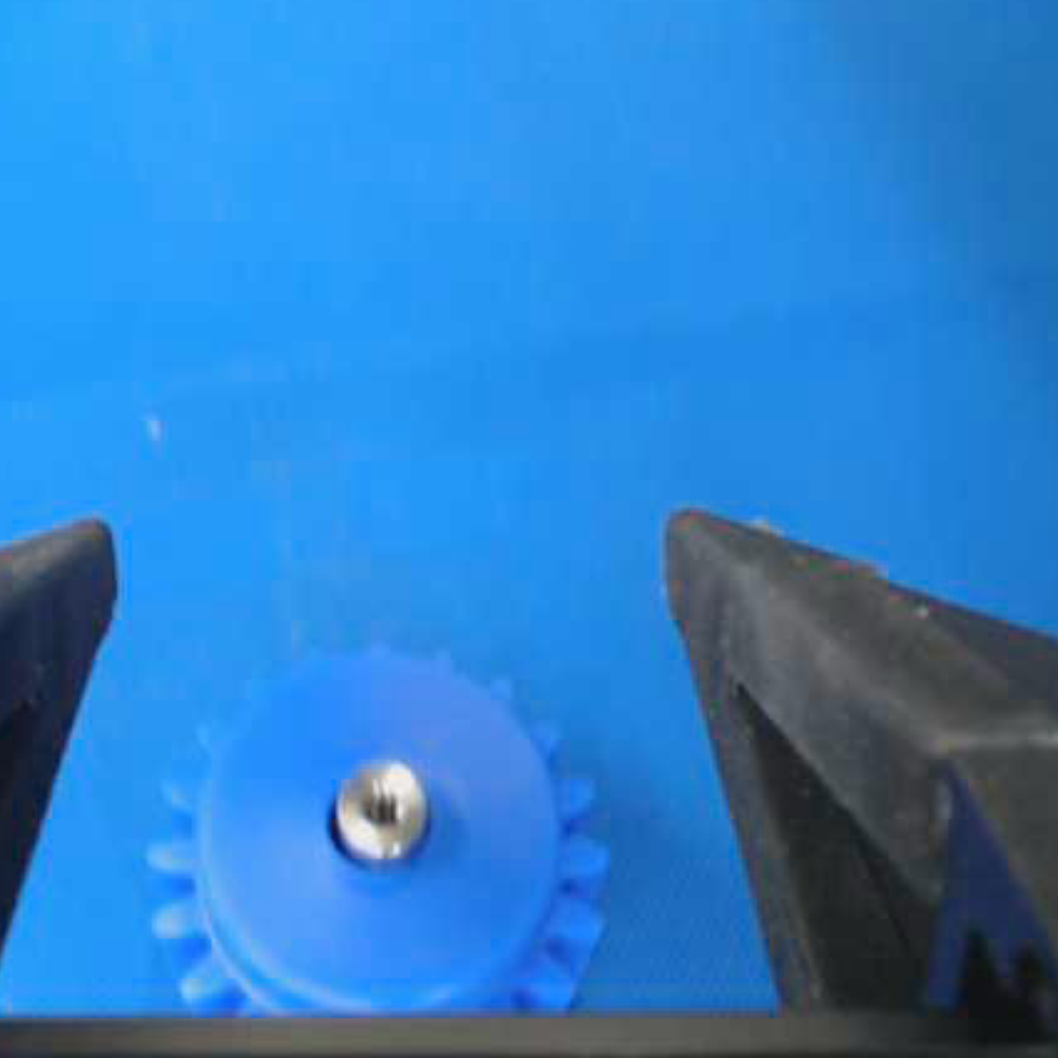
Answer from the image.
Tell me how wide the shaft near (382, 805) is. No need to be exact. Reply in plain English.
12 millimeters, roughly.
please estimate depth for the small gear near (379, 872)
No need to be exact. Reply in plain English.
201 millimeters or so.
